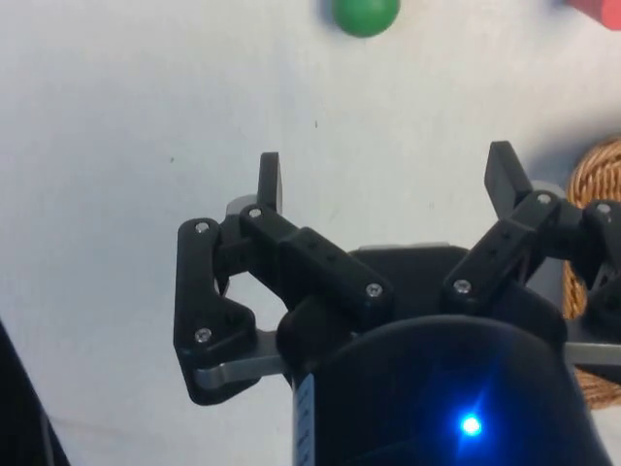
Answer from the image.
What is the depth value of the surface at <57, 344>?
0.559 metres or so.
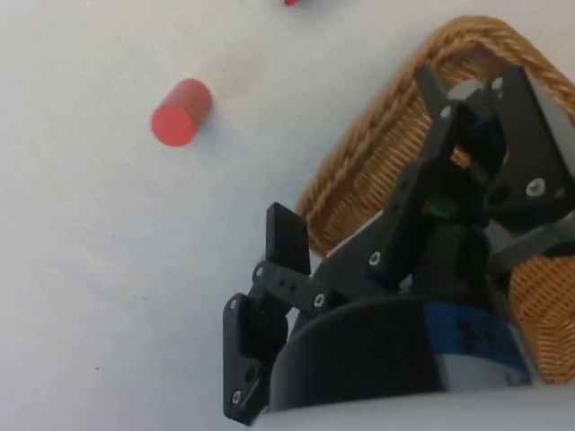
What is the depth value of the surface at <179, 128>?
0.355 metres or so.
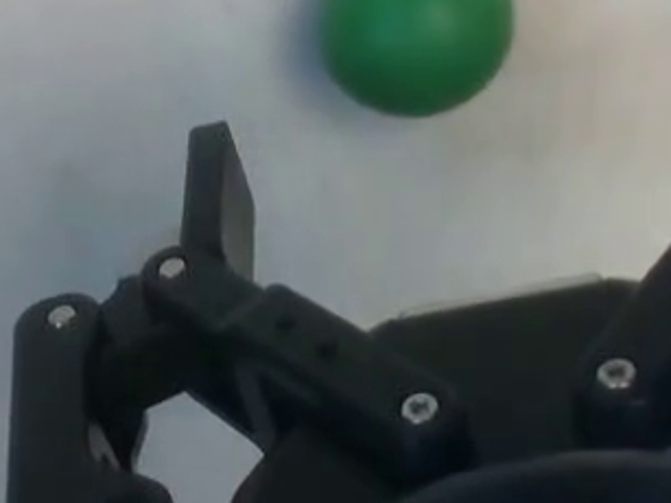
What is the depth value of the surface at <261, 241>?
0.354 metres or so.
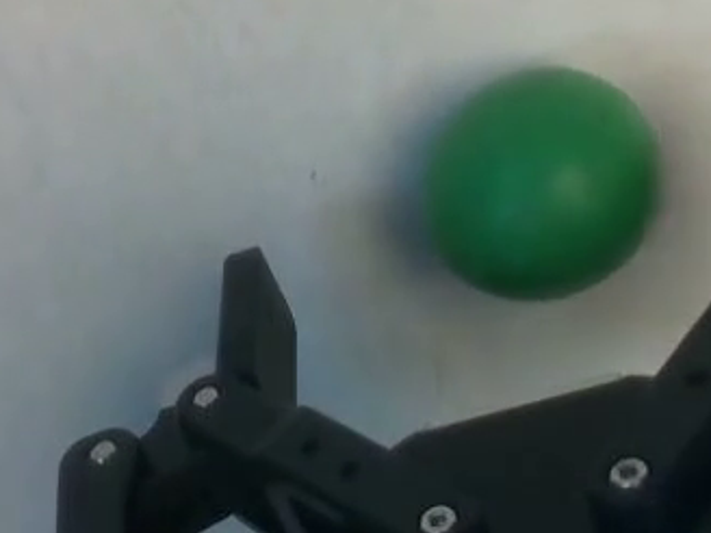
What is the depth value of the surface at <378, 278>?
0.285 metres or so.
